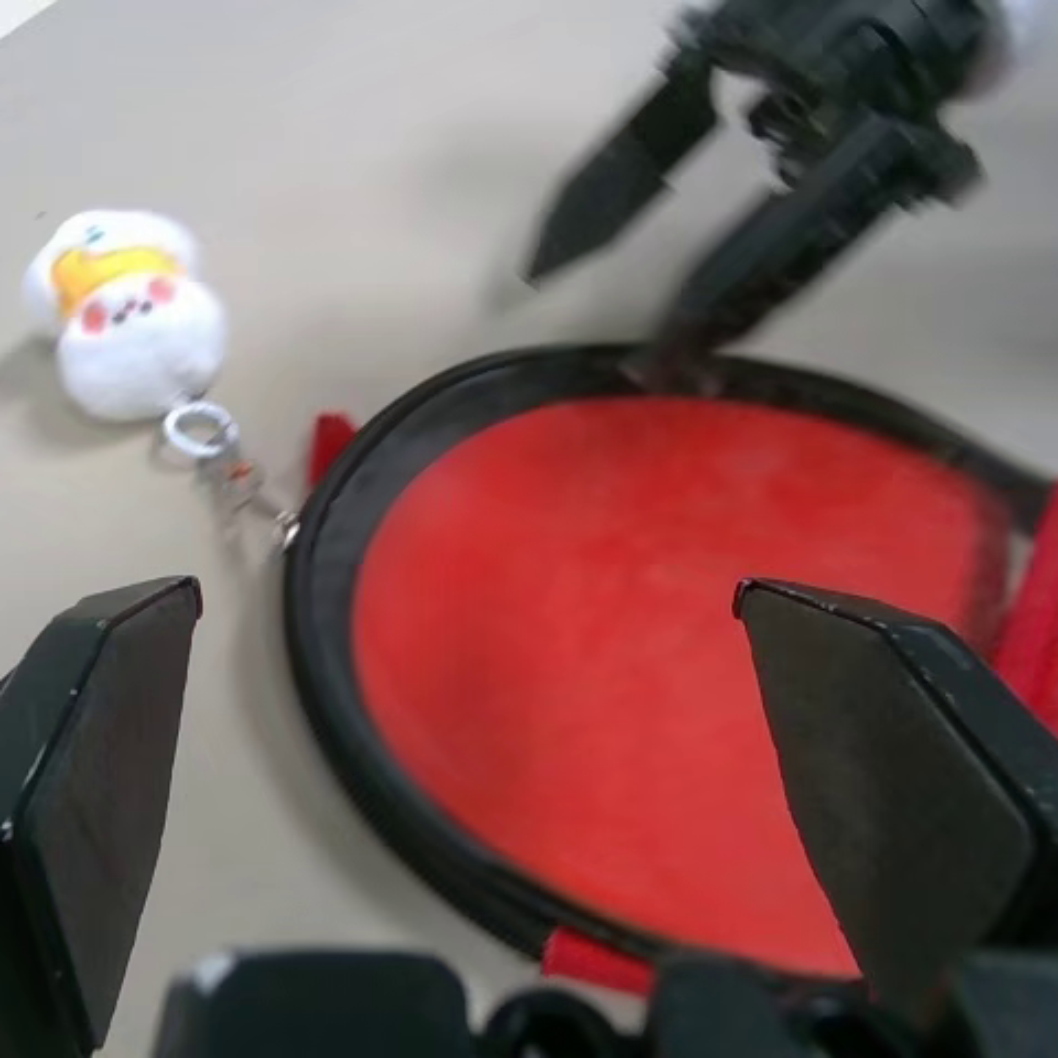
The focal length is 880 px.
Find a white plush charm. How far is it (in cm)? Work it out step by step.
Position in the image: (113, 287)
Opposite edges: (83, 214), (172, 409)
Size in the image = √((172 - 83)² + (409 - 214)²) = 214 px
Physical size ≈ 6.6 cm
Depth = focal length × physical size / size in the image = 880 × 6.6 / 214 = 27.1 cm
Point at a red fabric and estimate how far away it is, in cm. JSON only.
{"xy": [554, 660], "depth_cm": 20.9}
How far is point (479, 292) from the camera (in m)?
0.301
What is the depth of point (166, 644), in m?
0.090
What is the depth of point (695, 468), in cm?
24.1
